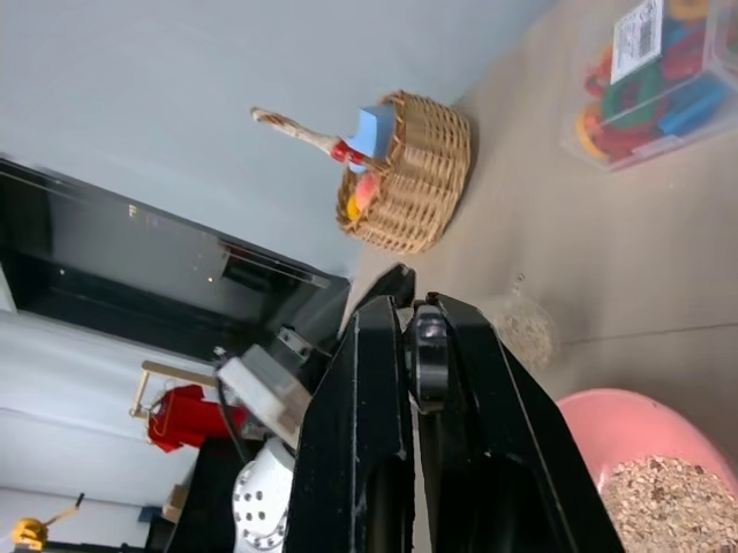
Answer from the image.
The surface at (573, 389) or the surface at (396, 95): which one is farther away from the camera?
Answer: The surface at (396, 95)
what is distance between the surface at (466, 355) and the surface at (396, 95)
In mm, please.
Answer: 518 mm
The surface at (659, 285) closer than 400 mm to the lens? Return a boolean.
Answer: True
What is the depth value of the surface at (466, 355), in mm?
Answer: 72 mm
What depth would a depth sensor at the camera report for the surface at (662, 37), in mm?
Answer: 273 mm
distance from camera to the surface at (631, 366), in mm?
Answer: 273 mm
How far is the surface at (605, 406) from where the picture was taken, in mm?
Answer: 240 mm
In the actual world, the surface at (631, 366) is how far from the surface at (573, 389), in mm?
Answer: 45 mm
